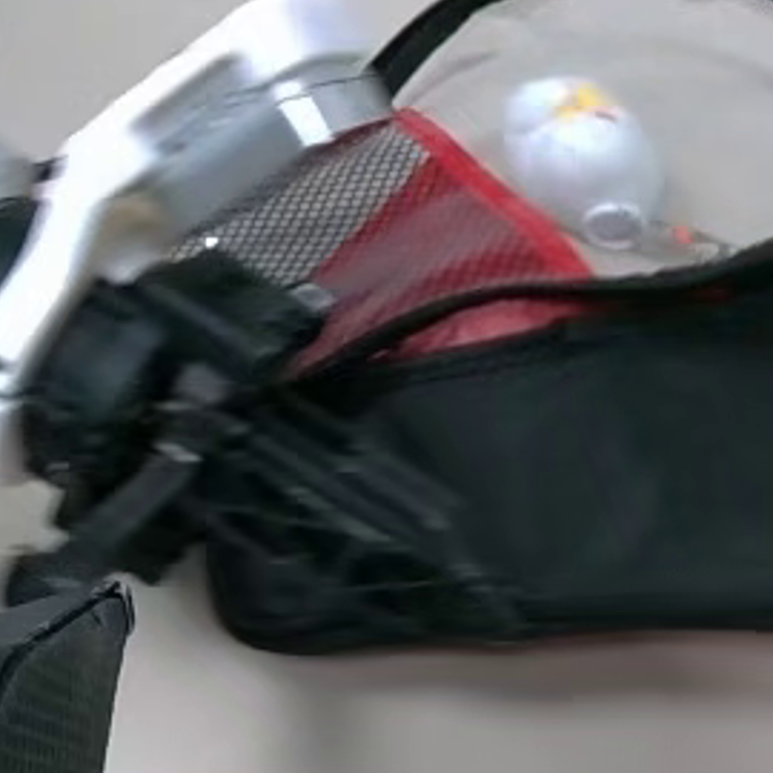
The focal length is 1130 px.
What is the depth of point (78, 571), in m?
0.248
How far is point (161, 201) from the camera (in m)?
0.224
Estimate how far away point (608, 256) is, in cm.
37.0
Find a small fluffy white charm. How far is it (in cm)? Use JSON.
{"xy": [582, 161], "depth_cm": 38.0}
